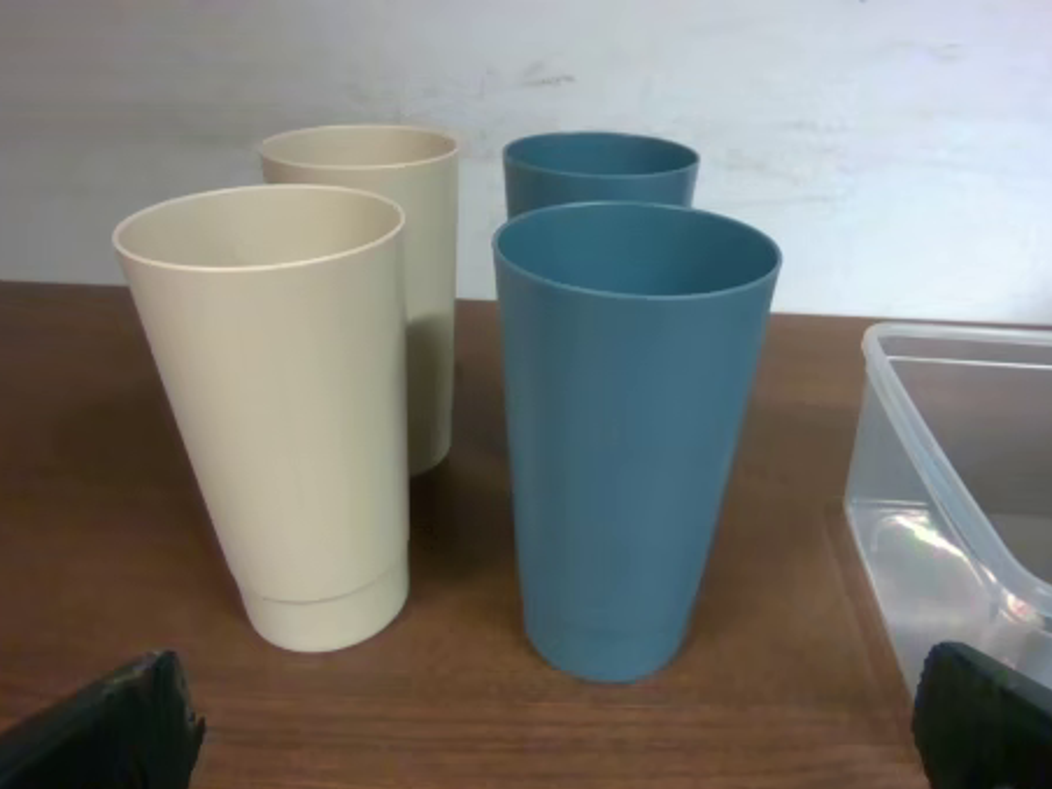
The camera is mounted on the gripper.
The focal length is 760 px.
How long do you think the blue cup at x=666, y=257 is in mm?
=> roughly 178 millimeters
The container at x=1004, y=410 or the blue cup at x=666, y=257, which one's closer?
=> the blue cup
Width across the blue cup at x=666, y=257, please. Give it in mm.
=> roughly 74 millimeters
